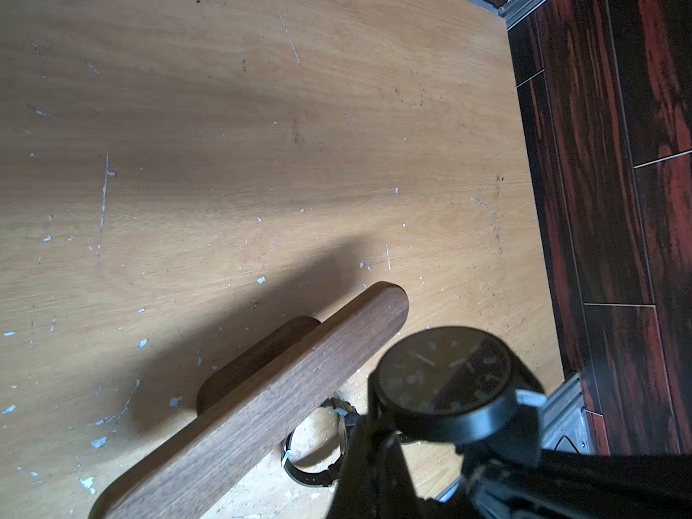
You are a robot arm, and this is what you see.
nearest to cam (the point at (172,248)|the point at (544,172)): the point at (172,248)
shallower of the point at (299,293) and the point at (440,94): the point at (299,293)
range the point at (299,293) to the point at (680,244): 0.592 m
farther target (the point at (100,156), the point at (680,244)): the point at (680,244)
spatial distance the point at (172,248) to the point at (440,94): 0.421 m
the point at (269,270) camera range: 0.303 m
